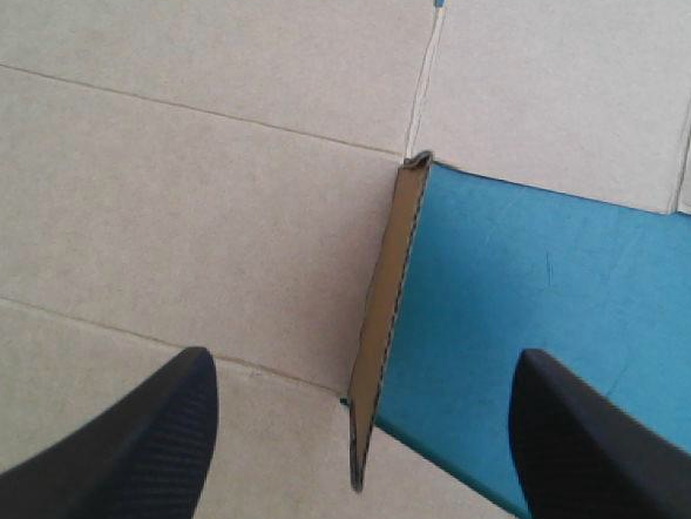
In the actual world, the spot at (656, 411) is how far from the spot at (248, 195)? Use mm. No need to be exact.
Best guess: 184 millimetres.
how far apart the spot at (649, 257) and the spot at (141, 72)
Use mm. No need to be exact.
About 222 millimetres, straight-line.
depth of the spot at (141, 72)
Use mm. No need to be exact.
The spot at (141, 72) sits about 250 millimetres away.
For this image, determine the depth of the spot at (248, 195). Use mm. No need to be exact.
Looks like 246 millimetres.
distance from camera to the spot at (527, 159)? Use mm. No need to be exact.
It's roughly 229 millimetres from the lens.
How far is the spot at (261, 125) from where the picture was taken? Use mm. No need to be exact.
Somewhere near 245 millimetres.
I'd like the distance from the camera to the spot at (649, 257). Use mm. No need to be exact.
I'd say 224 millimetres.
